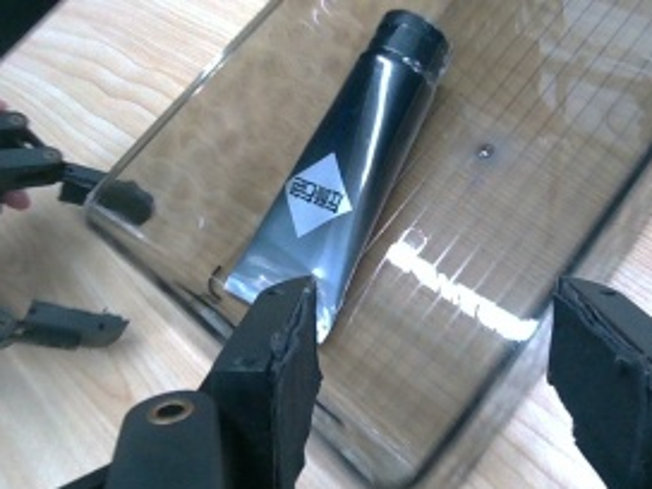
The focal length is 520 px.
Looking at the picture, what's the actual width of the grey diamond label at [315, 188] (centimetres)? I'd estimate 2.5 centimetres.
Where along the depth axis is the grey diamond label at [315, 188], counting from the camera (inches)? 8.8 inches, roughly.
